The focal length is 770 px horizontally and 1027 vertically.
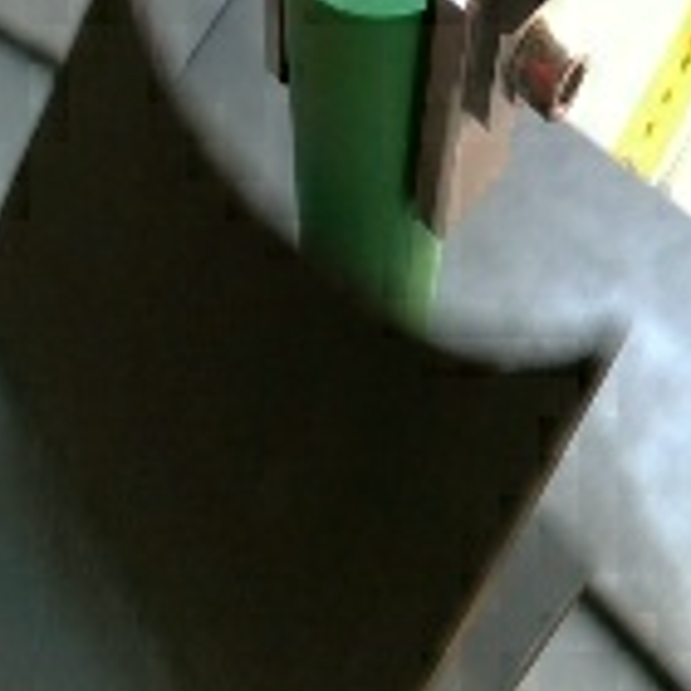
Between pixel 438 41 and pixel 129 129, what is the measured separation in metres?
0.070

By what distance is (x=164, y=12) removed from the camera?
46.4cm

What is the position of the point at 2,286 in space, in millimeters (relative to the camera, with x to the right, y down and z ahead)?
(-74, -10, 164)

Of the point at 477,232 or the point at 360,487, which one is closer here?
the point at 360,487

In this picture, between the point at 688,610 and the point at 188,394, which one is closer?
the point at 188,394

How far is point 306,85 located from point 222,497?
0.175ft

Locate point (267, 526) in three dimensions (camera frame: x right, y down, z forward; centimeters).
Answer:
(-1.3, 2.2, 12.6)

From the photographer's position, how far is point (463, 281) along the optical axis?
0.396 metres

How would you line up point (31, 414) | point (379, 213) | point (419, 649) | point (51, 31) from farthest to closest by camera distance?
point (51, 31)
point (31, 414)
point (379, 213)
point (419, 649)

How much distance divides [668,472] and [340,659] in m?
0.269

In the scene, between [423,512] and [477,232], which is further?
[477,232]

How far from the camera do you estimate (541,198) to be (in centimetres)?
43.2

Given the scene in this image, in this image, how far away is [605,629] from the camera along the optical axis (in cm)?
31.4

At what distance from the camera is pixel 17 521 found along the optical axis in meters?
0.132

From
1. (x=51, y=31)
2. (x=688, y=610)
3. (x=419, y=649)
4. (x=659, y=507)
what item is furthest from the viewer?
(x=51, y=31)

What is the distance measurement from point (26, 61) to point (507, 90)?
33.7 cm

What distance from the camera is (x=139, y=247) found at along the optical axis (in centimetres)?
14.5

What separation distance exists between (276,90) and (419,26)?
373mm

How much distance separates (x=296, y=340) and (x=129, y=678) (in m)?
0.048

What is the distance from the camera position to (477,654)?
0.615ft

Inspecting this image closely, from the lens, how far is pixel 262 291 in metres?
0.130

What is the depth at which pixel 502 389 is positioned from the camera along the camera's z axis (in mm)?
109

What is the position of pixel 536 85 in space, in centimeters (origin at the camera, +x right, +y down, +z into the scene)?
(2.6, -2.6, 10.2)
